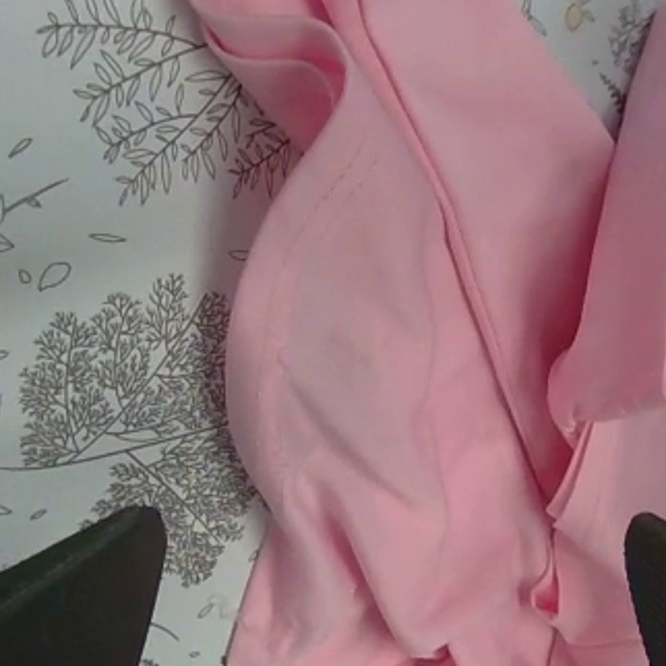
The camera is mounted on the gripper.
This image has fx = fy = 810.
- The pink cloth near (468,336), relative to the gripper: left side or right side?
- right
- how far forward along the gripper's axis is the pink cloth near (468,336) relative to the finger tips
Round it.
- 12 cm
